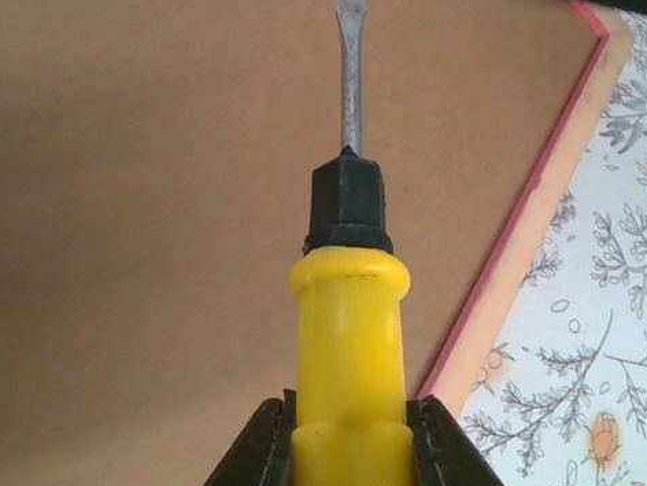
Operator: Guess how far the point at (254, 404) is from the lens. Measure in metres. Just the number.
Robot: 0.172
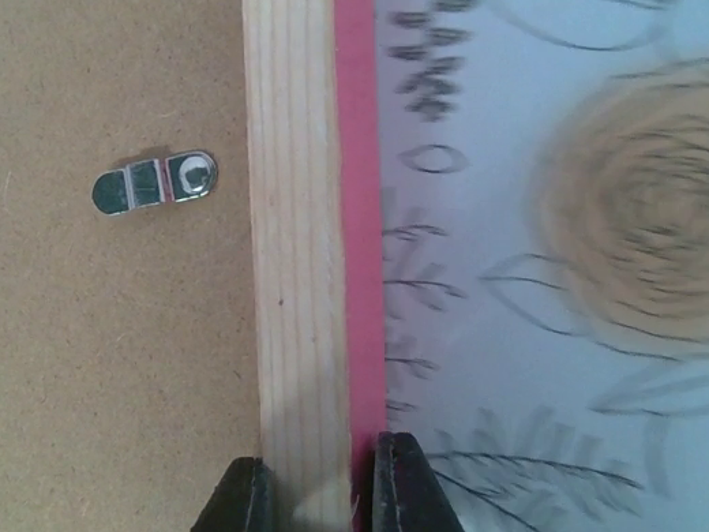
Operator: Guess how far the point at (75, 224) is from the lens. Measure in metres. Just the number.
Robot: 0.114
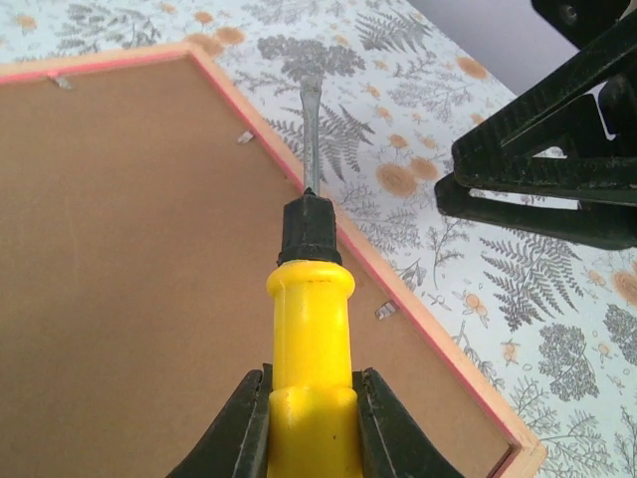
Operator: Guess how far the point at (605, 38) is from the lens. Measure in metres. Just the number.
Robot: 0.131
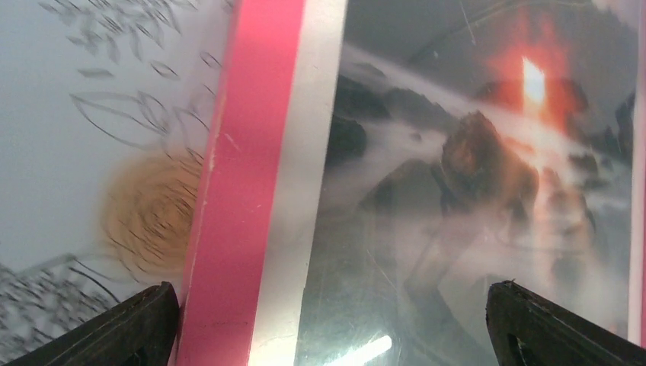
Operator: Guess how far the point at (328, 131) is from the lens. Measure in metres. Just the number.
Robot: 0.130
